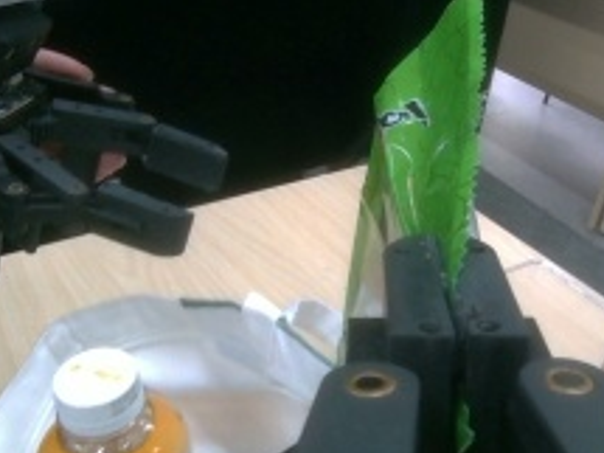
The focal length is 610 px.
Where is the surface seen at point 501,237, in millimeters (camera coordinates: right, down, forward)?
(206, 12, 612)

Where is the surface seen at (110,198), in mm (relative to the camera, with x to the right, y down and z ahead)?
(-78, -11, 267)

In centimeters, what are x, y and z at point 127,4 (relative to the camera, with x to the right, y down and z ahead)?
(-32.0, -41.5, 120.3)

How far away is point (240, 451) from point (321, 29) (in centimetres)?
123.9

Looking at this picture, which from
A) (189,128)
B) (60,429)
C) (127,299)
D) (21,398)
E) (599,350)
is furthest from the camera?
(189,128)

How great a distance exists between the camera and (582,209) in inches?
72.37

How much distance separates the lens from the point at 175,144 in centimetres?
32.7

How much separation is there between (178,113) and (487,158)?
116.9cm

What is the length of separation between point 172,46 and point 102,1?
15.6 cm

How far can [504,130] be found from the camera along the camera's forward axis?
2.291 meters

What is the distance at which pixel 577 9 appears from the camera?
1.606 m

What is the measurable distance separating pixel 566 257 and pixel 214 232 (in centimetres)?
130.4

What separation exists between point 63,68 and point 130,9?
95.8cm

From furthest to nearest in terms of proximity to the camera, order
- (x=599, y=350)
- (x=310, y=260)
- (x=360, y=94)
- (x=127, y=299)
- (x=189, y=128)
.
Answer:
(x=360, y=94) > (x=189, y=128) > (x=310, y=260) > (x=599, y=350) > (x=127, y=299)

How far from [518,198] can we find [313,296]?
1.521 metres

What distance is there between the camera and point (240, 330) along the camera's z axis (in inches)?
13.09

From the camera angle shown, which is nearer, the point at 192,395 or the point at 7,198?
the point at 7,198

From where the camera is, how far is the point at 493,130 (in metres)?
2.286

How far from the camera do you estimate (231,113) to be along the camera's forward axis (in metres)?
1.432

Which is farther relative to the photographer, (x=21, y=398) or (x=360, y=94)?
(x=360, y=94)

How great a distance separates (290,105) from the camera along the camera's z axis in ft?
4.930

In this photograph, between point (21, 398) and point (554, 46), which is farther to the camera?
point (554, 46)

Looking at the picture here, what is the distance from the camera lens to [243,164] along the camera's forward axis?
151.1 cm
